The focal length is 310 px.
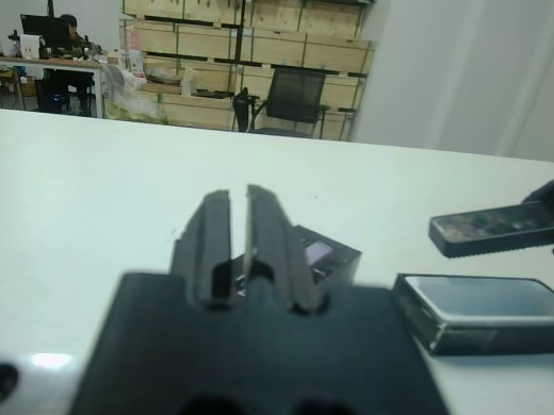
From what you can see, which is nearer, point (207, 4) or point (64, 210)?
point (64, 210)

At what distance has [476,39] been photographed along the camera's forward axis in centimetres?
295.2

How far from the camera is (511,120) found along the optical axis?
3.17 metres

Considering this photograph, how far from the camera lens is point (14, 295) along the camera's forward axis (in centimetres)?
17.8

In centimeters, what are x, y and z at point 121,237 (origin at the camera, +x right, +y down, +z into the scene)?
(-13.3, 2.6, 25.6)

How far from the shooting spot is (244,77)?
10.531ft

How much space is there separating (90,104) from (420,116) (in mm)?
3208

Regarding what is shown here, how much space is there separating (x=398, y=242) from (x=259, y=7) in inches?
134.65

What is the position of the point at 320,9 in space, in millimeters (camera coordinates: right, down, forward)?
(406, -1910, 3171)

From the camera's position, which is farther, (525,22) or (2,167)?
(525,22)

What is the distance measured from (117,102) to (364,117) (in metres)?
2.34

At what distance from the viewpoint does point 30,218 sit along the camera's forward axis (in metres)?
0.26

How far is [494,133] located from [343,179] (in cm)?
339.5

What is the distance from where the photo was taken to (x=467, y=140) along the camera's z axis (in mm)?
3239

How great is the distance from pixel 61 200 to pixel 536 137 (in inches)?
146.92

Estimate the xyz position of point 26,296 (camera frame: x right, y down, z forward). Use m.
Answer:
(-0.158, 0.056, 0.178)

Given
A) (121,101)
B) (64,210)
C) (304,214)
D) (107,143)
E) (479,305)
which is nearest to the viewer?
(479,305)

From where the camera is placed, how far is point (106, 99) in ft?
9.07

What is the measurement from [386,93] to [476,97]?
2.588ft

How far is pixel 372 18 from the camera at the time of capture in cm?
313.3

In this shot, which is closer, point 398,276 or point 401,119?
point 398,276

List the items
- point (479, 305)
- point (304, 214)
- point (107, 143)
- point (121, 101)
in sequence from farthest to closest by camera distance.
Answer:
point (121, 101) → point (107, 143) → point (304, 214) → point (479, 305)

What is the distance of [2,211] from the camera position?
0.27 metres
